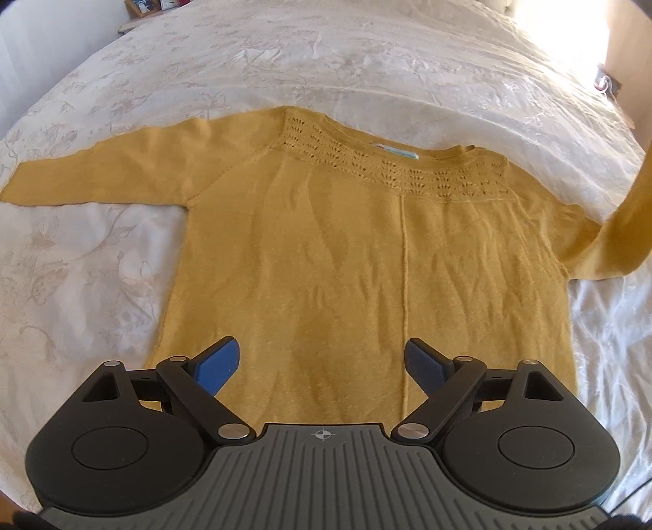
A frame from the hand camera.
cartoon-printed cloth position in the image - cartoon-printed cloth not found
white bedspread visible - yep
